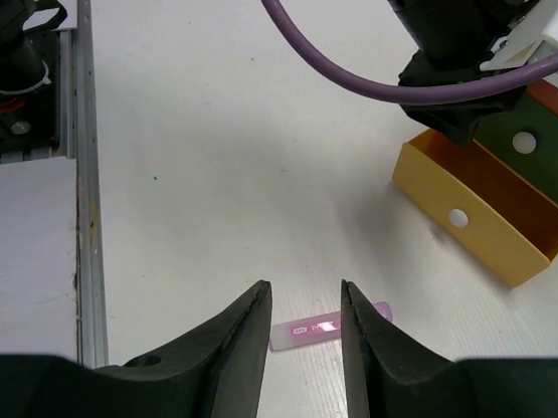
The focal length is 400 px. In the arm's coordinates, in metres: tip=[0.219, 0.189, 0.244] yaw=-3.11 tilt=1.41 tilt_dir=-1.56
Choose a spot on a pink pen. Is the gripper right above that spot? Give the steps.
Pink pen: at (322, 324)
Going straight down, the gripper lands at: (286, 394)
Gap right in the image ~ 0.030 m
Gap up in the image ~ 0.065 m
Image right, in the arm's axes = (cos(yaw), sin(yaw)) = (cos(-3.11), sin(-3.11)) = (-1.000, -0.032)
Image up, in the arm's axes = (-sin(yaw), cos(yaw)) = (0.032, -1.000)
Move = gap right * image right + gap up * image up = 0.030 * (-1.000, -0.032) + 0.065 * (0.032, -1.000) = (-0.028, -0.066) m
Goal = tip + move = (0.219, 0.189) + (-0.028, -0.066) = (0.191, 0.123) m
Length of the move = sqrt((-0.028)**2 + (-0.066)**2) = 0.072 m
Lined up (within 0.02 m)? 0.072 >= 0.02, so no
